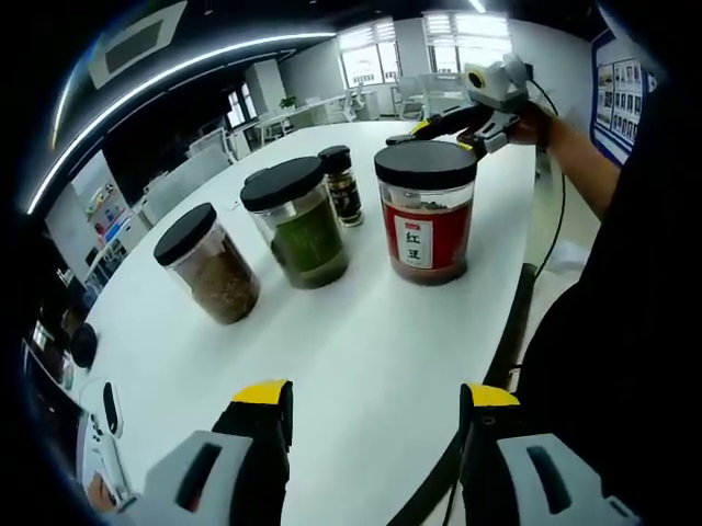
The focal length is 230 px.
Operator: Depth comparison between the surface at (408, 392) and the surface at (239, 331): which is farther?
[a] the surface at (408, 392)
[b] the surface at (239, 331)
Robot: b
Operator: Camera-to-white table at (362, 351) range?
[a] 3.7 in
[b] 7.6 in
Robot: b
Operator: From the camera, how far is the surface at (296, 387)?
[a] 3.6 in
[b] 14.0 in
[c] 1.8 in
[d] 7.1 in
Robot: d
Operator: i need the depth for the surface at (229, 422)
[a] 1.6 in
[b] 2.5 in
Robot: b
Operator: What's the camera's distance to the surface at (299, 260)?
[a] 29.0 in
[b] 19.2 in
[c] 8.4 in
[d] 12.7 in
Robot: c
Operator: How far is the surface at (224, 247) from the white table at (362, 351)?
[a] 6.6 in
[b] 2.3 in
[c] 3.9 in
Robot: a
